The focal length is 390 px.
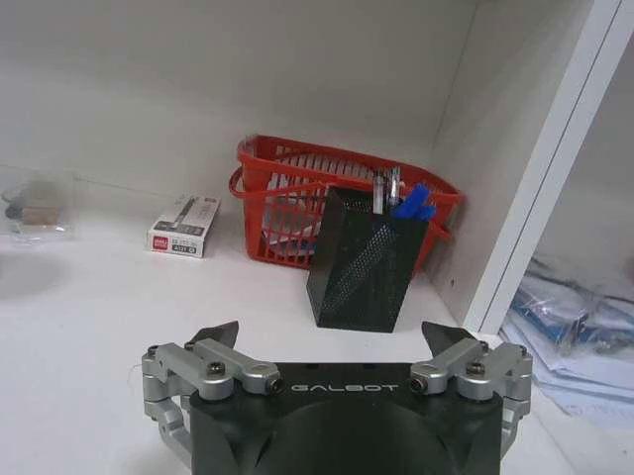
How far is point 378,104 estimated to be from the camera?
525 millimetres

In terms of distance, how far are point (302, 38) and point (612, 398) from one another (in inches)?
19.70

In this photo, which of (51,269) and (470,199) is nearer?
(51,269)

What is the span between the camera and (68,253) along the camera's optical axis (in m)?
0.37

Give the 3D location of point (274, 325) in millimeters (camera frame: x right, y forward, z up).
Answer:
(-32, 329, -72)

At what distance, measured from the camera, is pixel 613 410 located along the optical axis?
30.8 cm

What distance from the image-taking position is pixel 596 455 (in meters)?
0.26

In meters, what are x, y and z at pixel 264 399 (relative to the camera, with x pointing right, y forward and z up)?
(-0.015, 0.118, -0.049)

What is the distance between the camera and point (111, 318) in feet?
0.96

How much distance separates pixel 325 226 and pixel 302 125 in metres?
0.23

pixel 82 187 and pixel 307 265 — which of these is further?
pixel 82 187

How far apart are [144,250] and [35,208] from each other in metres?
0.13

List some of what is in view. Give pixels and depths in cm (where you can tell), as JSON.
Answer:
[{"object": "small box", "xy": [184, 226], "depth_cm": 42.4}, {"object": "black mesh pen cup", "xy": [368, 259]}]

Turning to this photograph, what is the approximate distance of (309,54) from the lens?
501 mm

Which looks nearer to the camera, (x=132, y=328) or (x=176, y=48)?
(x=132, y=328)

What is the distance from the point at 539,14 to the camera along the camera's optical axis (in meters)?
0.34

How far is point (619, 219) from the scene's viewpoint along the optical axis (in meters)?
0.60

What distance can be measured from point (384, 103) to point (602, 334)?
365mm
